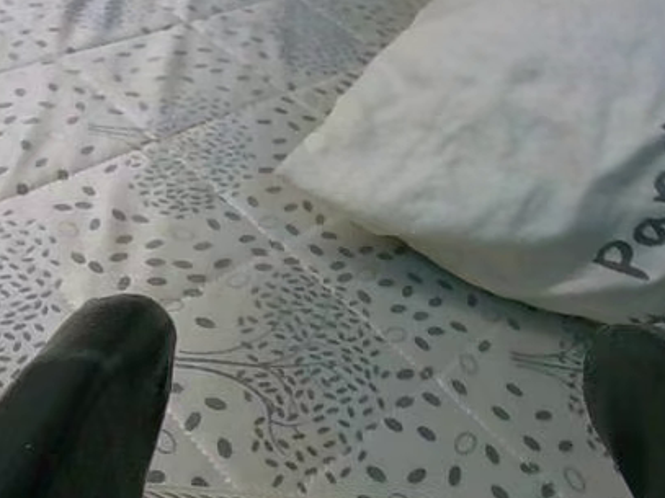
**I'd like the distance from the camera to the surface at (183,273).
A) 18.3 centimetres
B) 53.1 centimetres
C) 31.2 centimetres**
C)

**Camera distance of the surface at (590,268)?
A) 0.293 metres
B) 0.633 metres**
A)

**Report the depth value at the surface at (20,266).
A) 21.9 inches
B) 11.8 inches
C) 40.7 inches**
B)

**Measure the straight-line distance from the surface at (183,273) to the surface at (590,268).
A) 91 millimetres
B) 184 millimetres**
B)

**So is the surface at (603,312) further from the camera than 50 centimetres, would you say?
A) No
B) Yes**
A)

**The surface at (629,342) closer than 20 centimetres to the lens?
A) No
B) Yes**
B)

